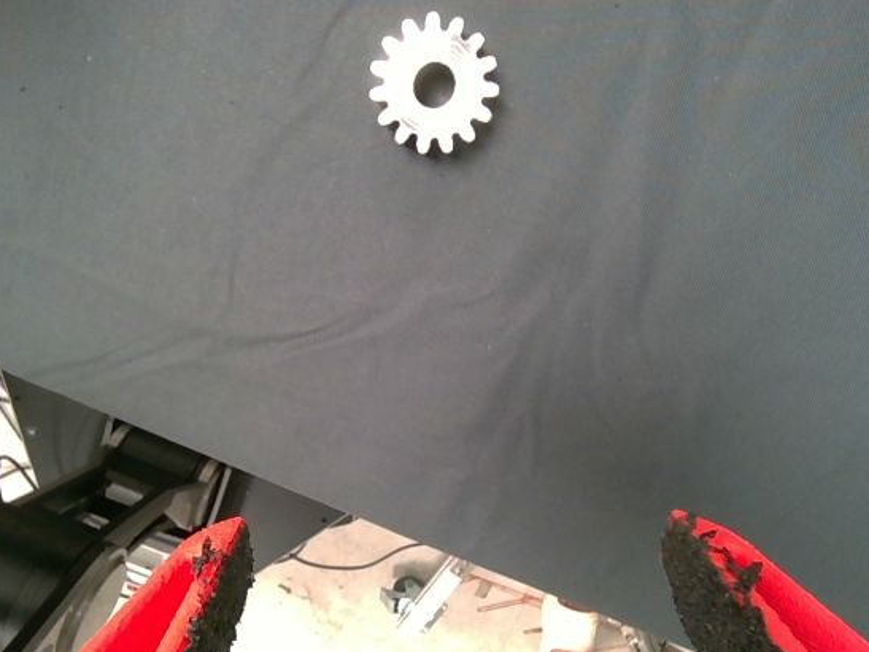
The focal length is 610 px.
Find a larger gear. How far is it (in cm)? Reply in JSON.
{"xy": [424, 46], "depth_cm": 24.9}
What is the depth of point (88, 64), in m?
0.269
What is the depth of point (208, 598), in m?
0.076
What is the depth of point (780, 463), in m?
0.313
